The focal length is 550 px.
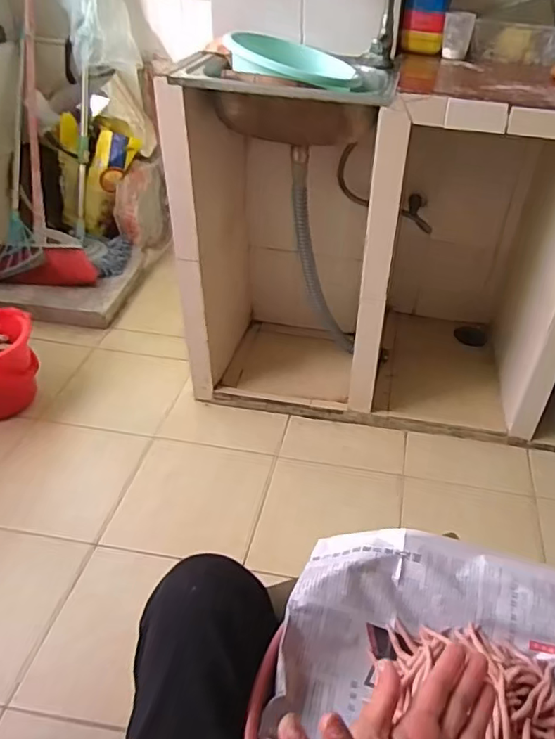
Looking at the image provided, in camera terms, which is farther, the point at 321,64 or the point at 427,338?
the point at 427,338

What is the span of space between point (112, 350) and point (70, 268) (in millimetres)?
314

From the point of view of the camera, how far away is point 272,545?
114.8 centimetres

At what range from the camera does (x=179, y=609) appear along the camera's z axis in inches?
19.99

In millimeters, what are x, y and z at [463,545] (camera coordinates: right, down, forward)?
(219, 205, 609)

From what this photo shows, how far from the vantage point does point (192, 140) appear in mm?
1086

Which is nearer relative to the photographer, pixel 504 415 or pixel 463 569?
pixel 463 569

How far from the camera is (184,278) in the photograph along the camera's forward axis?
1.25 m

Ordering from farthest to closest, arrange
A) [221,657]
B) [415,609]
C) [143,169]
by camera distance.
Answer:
1. [143,169]
2. [415,609]
3. [221,657]

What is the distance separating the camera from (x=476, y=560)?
0.58 metres

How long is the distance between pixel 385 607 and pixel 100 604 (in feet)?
2.30

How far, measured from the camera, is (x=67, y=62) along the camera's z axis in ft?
6.56

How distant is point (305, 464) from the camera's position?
1324mm

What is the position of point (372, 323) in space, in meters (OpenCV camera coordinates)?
(0.219, -0.101, 1.209)

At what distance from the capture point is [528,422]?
1.30 metres

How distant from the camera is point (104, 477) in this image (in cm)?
130.8

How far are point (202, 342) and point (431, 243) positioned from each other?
78.0 centimetres

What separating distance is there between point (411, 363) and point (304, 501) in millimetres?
567

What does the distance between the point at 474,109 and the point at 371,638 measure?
0.83 m

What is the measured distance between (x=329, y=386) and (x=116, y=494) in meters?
0.58

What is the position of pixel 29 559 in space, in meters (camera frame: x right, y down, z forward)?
(-0.504, 0.398, 1.192)

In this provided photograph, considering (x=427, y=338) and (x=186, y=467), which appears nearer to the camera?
(x=186, y=467)

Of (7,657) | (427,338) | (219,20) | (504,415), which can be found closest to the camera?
(7,657)
